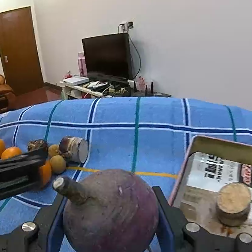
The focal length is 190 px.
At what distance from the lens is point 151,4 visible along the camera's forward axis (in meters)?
1.355

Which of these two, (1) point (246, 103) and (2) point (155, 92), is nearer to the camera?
(1) point (246, 103)

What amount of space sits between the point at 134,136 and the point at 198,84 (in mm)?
1227

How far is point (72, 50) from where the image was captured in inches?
105.01

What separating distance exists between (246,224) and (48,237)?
198 mm

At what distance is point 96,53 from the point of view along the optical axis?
1.957 metres

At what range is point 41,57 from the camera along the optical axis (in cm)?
393.2

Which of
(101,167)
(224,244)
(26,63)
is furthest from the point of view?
(26,63)

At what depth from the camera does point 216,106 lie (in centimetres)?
29.0

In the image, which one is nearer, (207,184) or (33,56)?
(207,184)

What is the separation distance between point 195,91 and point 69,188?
4.775 feet

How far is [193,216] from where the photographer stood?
6.99 inches

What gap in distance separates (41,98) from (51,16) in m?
1.625

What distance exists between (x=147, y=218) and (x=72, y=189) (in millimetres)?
37

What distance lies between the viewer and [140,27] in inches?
61.08

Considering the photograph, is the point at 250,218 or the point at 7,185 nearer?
the point at 7,185

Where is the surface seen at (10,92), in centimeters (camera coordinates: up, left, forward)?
(63.2, 197.2, 278.2)

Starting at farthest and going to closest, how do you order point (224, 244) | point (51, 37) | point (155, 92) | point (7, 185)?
point (51, 37)
point (155, 92)
point (7, 185)
point (224, 244)

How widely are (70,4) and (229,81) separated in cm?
237.5

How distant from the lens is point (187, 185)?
0.218 m

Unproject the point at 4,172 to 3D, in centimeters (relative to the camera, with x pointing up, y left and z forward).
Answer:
(-2.9, 7.8, 10.0)

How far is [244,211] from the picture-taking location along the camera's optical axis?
0.135 metres

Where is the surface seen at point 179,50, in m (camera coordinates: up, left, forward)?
(0.591, -0.425, 1.351)
